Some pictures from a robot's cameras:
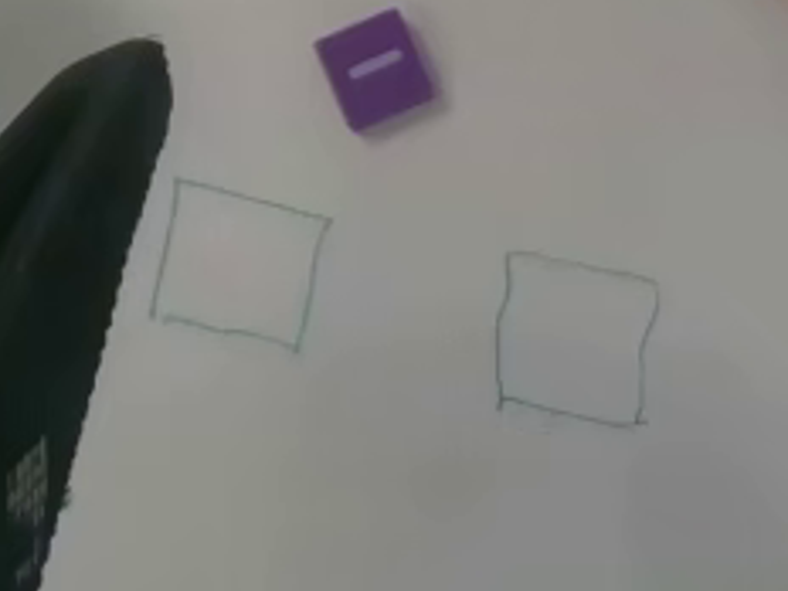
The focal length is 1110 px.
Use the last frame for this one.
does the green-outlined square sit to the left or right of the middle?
left
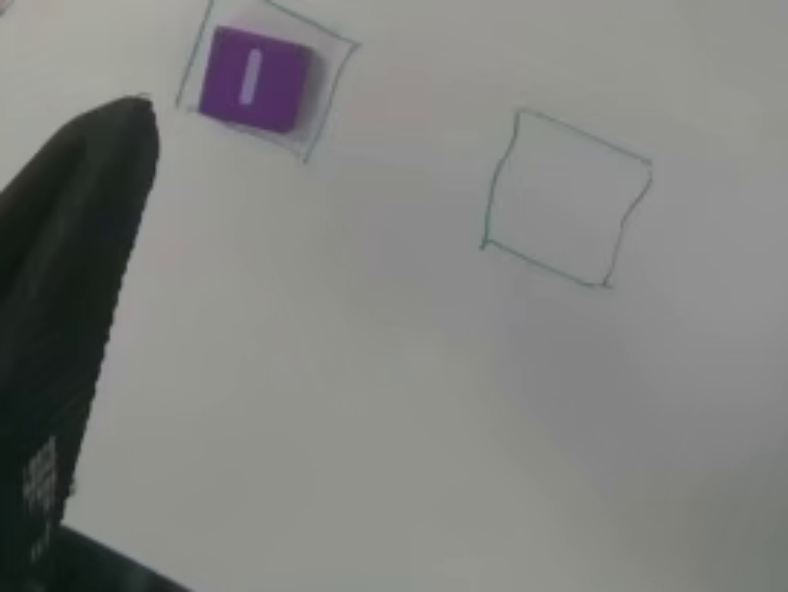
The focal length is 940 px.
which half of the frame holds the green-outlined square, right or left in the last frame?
right
